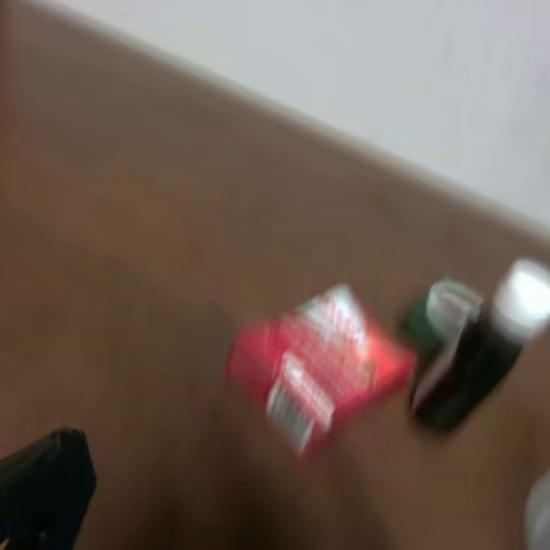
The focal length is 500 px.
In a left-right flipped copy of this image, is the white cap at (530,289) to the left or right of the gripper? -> left
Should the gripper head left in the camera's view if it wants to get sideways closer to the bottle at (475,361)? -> no
